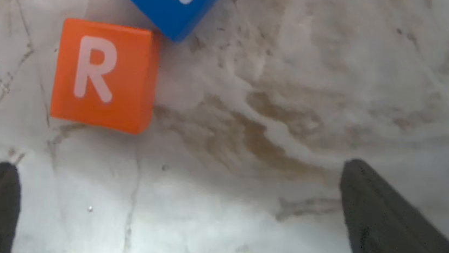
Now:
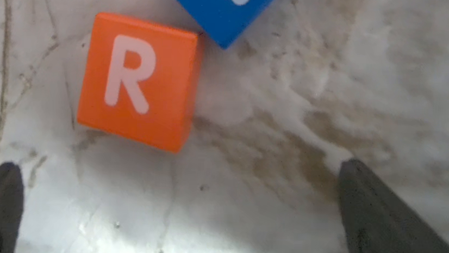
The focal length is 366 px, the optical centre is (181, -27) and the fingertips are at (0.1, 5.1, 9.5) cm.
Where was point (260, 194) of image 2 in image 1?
[213, 168]
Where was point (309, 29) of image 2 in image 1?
[248, 23]
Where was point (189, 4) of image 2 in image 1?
[145, 6]
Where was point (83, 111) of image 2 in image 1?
[55, 106]
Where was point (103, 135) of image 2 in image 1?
[74, 127]
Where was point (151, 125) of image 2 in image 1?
[115, 112]
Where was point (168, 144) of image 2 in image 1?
[130, 127]
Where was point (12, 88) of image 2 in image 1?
out of view
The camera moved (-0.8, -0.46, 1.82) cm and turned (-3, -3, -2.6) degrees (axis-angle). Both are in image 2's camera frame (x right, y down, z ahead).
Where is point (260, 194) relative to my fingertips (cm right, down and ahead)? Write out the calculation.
In image 1: (213, 168)
Lens distortion: small
Corrected for the turn = (213, 168) rotated by (3, 3, 2.6) degrees = (223, 147)
Disparity in y = 147 − 194 = -47 px
Pixels from centre = 147 − (-27) = 174 px
Depth = (focal length × move down − pixels from centre × move ahead) / disparity = (366 × (-0.46) − 174 × 1.82) / (-47) = (-168.36 − 316.68) / (-47) = -485.04 / (-47) = 10.3 cm
Right of the camera ≈ 2.2 cm
Down from the camera ≈ 5.8 cm
From the fingertips = (right, down, depth) − fingertips = (2.2, 5.8, 10.3) − (0.1, 5.1, 9.5) = (2.1, 0.7, 0.8) cm
Between the fingers? maybe
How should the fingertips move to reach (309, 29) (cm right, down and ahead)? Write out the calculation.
In image 1: (248, 23)
Lens distortion: small
Corrected for the turn = (248, 23) rotated by (3, 3, 2.6) degrees = (266, 7)
Disparity in x = 266 − 309 = -43 px
Pixels from centre = 266 − 181 = 85 px
Depth = (focal length × move right − pixels from centre × move ahead) / disparity = (366 × (-0.8) − 85 × 1.82) / (-43) = (-292.8 − 154.7) / (-43) = -447.5 / (-43) = 10.4 cm
Right of the camera = (x − centre x) × depth / focal length = (309 − 181) × 10.4 / 366 = 3.6 cm
Down from the camera = (y − centre y) × depth / focal length = (29 − (-27)) × 10.4 / 366 = 1.6 cm
From the fingertips = (right, down, depth) − fingertips = (3.6, 1.6, 10.4) − (0.1, 5.1, 9.5) = (3.5, -3.5, 0.9) cm
Between the fingers? no
